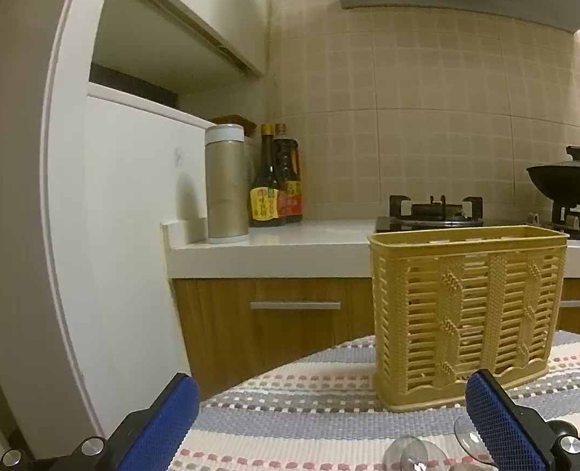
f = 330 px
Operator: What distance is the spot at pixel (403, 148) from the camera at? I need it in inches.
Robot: 39.1 in.
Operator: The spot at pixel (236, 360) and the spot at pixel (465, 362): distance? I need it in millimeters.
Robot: 414 mm.
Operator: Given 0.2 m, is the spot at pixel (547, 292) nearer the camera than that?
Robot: No.
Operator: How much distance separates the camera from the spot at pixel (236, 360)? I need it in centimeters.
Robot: 55.8 cm.
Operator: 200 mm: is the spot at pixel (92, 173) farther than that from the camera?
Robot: Yes.
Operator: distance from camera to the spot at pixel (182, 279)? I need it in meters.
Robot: 0.557 m.
